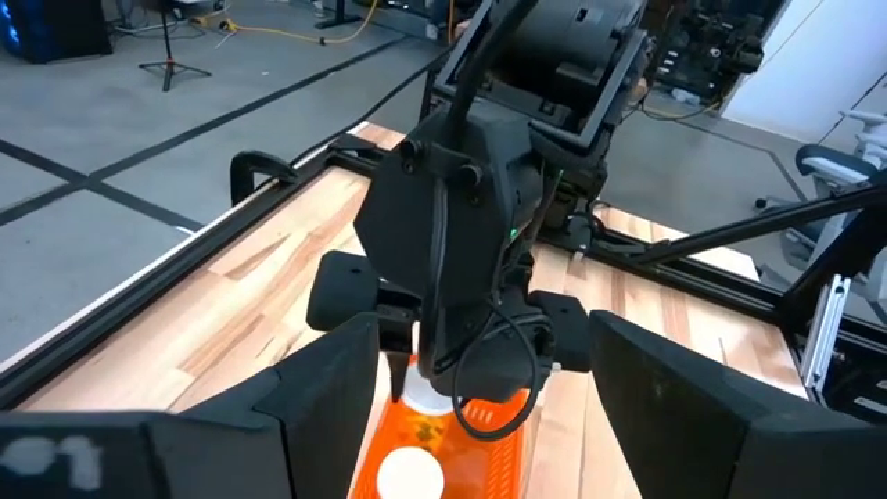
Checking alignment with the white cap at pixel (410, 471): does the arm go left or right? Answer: left
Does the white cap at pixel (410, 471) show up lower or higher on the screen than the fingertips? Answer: lower
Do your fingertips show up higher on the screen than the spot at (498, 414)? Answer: yes
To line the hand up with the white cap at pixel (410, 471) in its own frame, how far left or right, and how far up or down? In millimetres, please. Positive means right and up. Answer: -35, -188
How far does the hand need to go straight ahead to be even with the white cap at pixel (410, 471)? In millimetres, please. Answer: 138
